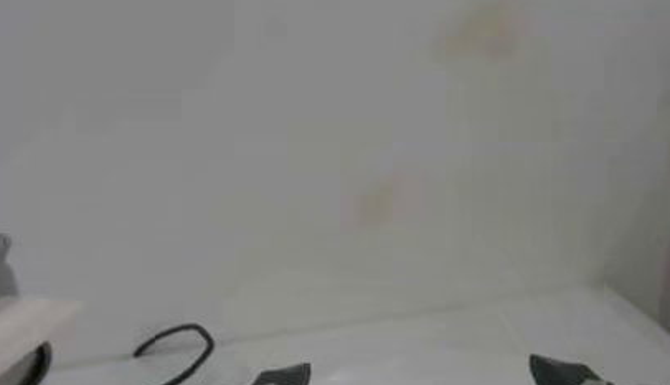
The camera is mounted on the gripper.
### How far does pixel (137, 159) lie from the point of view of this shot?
25.3 inches

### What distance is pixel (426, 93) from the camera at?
24.0 inches

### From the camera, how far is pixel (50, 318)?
11.0 inches

